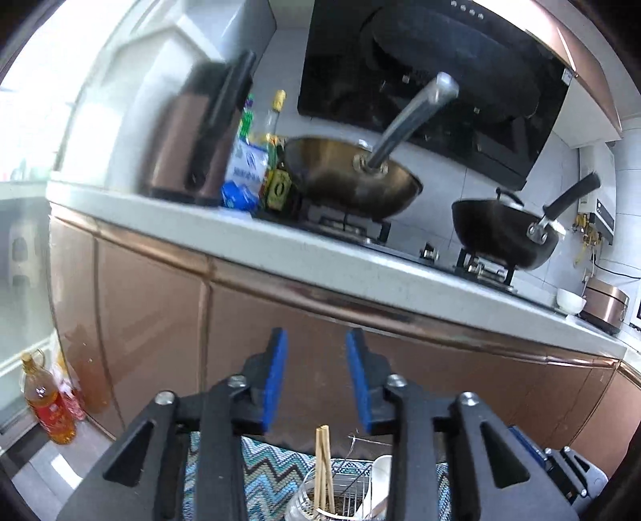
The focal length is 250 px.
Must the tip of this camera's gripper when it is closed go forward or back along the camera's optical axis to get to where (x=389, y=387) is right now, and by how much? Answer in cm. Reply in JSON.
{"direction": "back", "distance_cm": 5.4}

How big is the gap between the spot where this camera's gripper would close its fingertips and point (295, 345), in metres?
0.175

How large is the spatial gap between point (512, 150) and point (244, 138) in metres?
0.873

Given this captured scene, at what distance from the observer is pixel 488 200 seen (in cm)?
42.3

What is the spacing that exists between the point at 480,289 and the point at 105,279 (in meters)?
0.574

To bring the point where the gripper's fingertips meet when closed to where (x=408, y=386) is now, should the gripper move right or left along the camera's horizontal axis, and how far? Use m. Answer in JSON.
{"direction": "right", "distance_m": 0.032}

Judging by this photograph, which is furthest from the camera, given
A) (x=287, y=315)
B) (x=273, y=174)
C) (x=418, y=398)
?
(x=273, y=174)

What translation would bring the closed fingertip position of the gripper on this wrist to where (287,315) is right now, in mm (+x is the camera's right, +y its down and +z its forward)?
(-35, 19, 155)

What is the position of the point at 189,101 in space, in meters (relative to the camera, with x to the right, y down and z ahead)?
(-0.207, -0.271, 0.287)

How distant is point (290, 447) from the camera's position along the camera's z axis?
13.30 inches

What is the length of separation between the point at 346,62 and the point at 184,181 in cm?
62.0

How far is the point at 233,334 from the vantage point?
299 millimetres

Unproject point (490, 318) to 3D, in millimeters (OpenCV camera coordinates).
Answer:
(224, 62, 257)

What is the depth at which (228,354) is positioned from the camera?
307 mm

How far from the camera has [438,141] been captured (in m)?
0.686

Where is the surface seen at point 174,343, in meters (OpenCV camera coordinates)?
(-0.215, 0.110, 0.313)

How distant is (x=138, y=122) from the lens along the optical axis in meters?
0.277

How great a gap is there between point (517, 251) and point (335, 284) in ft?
1.525

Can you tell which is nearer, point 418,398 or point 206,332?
point 418,398

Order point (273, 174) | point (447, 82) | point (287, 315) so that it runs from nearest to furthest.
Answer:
point (447, 82), point (287, 315), point (273, 174)

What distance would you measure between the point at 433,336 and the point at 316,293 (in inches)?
6.15

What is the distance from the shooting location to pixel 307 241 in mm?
262

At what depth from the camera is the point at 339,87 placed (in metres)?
0.628

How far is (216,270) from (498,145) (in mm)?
933

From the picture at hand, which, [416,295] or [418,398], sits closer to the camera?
[418,398]

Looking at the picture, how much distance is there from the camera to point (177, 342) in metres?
0.312

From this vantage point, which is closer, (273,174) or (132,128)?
(132,128)
